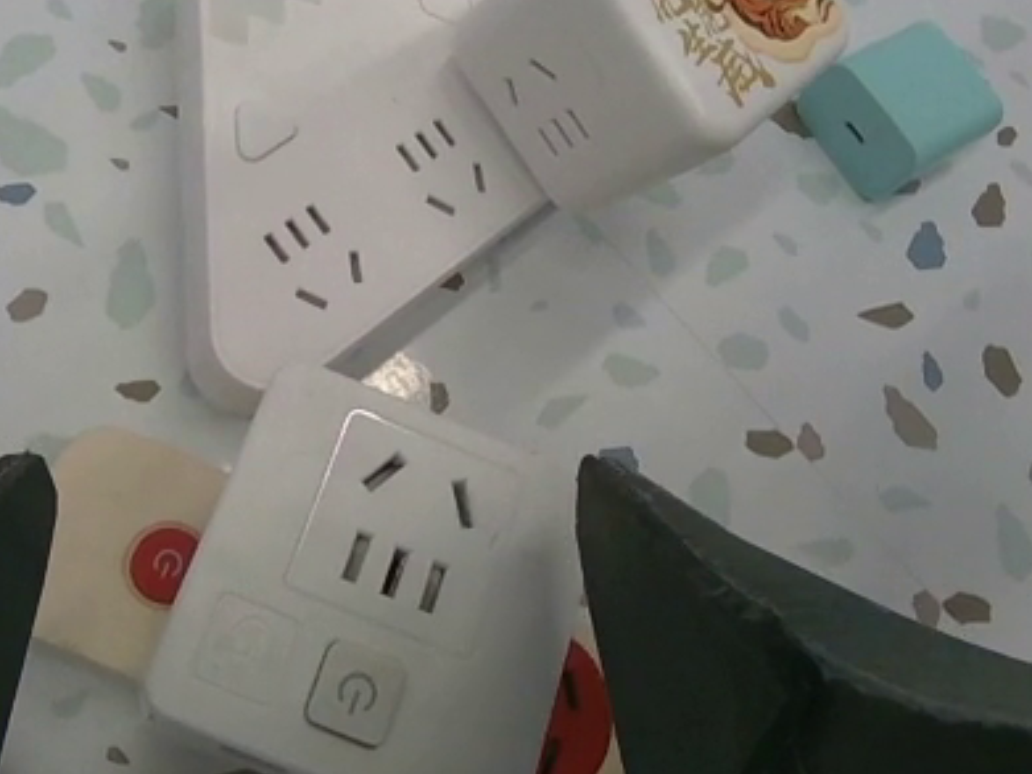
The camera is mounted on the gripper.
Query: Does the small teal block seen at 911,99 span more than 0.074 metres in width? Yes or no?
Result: No
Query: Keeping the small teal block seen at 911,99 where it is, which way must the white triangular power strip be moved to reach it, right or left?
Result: Right
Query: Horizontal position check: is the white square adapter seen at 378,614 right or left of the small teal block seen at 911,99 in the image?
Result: Left
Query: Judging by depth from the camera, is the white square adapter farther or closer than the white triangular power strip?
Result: Closer
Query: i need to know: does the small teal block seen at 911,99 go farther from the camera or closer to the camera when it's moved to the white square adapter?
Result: Closer
